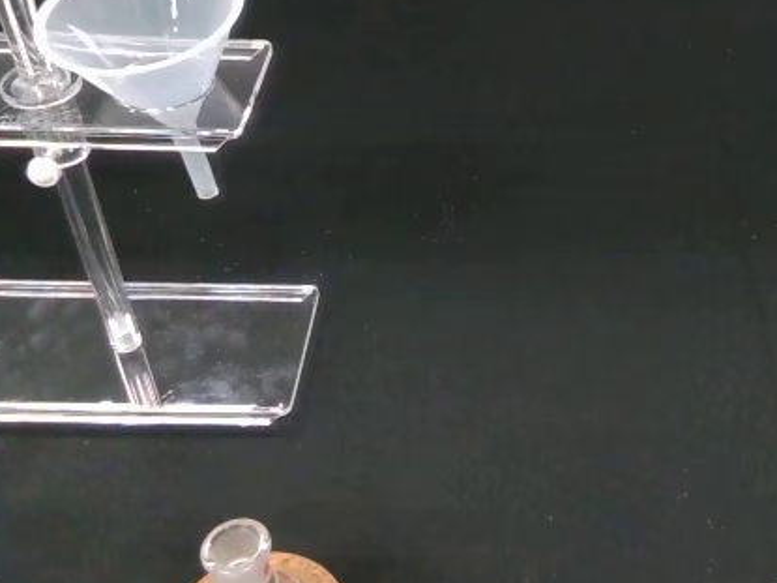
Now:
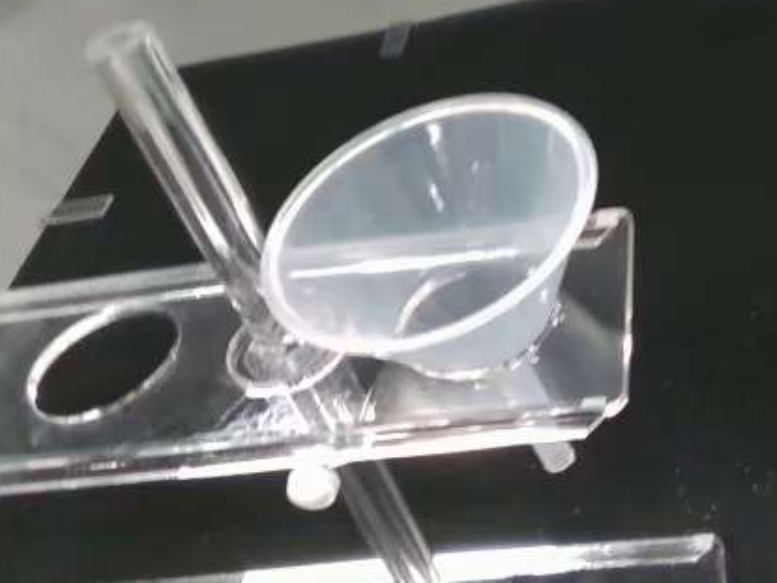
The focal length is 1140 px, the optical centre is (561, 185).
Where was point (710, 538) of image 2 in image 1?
[312, 288]
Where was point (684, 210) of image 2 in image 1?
[355, 93]
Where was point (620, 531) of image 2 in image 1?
[253, 280]
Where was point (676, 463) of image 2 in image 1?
[303, 247]
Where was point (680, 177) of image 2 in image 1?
[358, 70]
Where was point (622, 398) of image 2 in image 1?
[238, 130]
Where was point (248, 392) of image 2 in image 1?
[10, 104]
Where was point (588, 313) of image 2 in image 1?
[231, 91]
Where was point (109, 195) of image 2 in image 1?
out of view
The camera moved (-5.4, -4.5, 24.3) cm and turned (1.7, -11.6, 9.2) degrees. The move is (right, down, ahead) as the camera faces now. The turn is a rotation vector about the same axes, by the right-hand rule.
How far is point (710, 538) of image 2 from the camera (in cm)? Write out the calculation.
Match in image 1: (312, 288)
Lens distortion: small
With the camera's turn undone = (312, 288) rotated by (-1.7, 11.6, -9.2) degrees = (567, 339)
Disparity in y = 339 - 538 = -199 px
Pixels from centre = 339 - 185 = 154 px
Depth = (focal length * move down - pixels from centre * move ahead) / disparity = (1140 * (-4.5) - 154 * 24.3) / (-199) = (-5130 - 3742.2) / (-199) = -8872.2 / (-199) = 44.6 cm
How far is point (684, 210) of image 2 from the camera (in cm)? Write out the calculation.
Match in image 1: (355, 93)
Lens distortion: small
With the camera's turn undone = (355, 93) rotated by (-1.7, 11.6, -9.2) degrees = (578, 143)
Disparity in x = 578 - 684 = -106 px
Pixels from centre = 578 - 561 = 17 px
Depth = (focal length * move right - pixels from centre * move ahead) / disparity = (1140 * (-5.4) - 17 * 24.3) / (-106) = (-6156 - 413.1) / (-106) = -6569.1 / (-106) = 62.0 cm
